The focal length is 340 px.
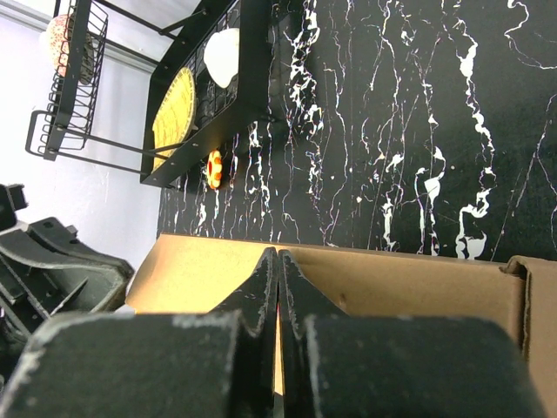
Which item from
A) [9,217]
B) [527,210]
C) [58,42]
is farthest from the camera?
[58,42]

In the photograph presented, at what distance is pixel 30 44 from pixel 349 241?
2.634 feet

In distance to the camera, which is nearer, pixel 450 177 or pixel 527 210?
pixel 527 210

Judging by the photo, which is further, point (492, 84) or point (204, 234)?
point (204, 234)

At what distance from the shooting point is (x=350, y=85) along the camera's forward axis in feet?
1.278

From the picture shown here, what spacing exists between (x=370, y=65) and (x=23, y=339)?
0.399 metres

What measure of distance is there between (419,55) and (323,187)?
0.544 feet

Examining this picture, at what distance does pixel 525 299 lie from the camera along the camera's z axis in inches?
3.45

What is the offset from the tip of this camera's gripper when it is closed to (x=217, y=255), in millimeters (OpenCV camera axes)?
(-39, 7, 64)

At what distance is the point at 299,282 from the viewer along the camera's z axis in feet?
0.338

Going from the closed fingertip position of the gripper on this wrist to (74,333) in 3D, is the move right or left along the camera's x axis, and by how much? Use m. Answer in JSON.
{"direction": "left", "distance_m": 0.018}

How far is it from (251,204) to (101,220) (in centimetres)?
44.2

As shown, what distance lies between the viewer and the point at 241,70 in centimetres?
44.9

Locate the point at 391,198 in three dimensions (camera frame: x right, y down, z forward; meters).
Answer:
(0.104, -0.014, 0.326)

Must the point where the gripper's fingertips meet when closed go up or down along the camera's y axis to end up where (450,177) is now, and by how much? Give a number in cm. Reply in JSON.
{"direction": "up", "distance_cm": 4.9}

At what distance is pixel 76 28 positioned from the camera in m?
0.513

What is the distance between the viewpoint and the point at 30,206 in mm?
684

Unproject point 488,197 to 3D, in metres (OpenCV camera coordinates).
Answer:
(0.158, -0.012, 0.259)

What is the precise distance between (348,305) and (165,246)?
197 millimetres

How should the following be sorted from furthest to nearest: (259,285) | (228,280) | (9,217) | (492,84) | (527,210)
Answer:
(9,217)
(492,84)
(527,210)
(228,280)
(259,285)

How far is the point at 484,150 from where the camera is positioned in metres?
0.266

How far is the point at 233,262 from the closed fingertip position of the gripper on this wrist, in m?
0.055

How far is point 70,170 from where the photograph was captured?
2.415 ft

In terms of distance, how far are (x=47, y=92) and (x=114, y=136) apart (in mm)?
153

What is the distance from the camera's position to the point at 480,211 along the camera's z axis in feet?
0.859

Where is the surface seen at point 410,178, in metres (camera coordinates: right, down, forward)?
(0.118, -0.032, 0.313)

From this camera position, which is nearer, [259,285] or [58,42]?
[259,285]
